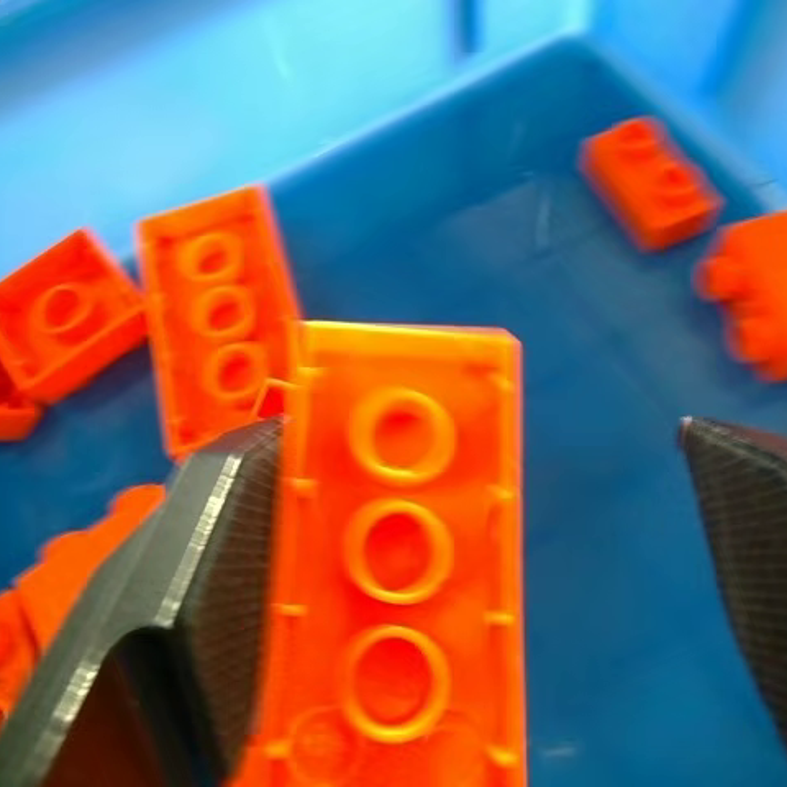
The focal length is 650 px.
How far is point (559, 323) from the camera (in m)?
0.16
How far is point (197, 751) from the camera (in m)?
0.07
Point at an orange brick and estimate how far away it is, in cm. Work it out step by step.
Pixel: (658, 195)
Opposite edges: (609, 130), (691, 237)
Span in the image = √((691 - 609)² + (237 - 130)²) = 135 px
Actual span ≈ 3.5 cm
Depth = focal length × actual span / span in the image = 650 × 3.5 / 135 = 16.9 cm
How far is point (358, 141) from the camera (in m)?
0.19
